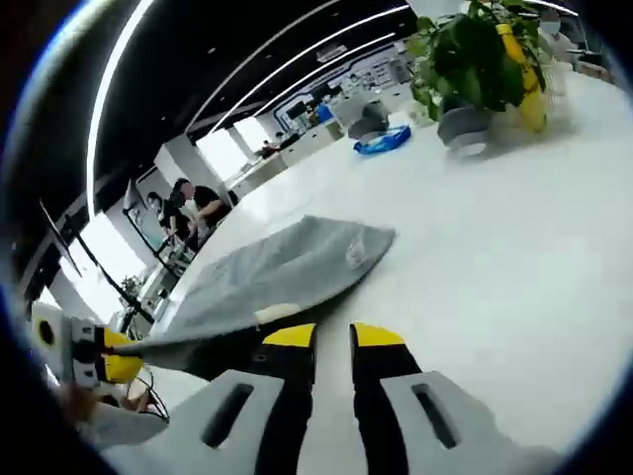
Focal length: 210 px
1. What is the distance between the camera and point (445, 124)?
(A) 30.2 inches (B) 18.2 inches (C) 6.6 inches (D) 10.9 inches
(D) 10.9 inches
2. I'm trying to tell which is farther from the camera, point (474, 100) or point (398, 86).
(A) point (474, 100) (B) point (398, 86)
(B) point (398, 86)
3. How far is point (184, 110) from point (400, 375)?
(A) 294.0 inches (B) 191.4 inches
(B) 191.4 inches
4. Tell me the depth offset from point (496, 292) to point (184, 110).
(A) 56.5 inches (B) 112.2 inches
(B) 112.2 inches
